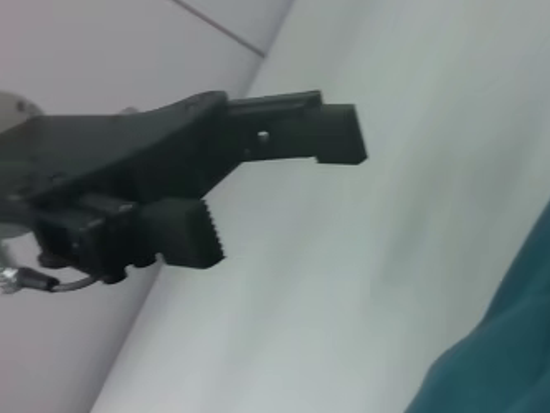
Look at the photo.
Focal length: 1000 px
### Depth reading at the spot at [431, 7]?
~63.1 centimetres

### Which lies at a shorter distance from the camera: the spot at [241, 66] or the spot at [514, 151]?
the spot at [514, 151]

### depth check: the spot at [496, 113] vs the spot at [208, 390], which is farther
the spot at [208, 390]

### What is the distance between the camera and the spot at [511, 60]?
~50.8 centimetres

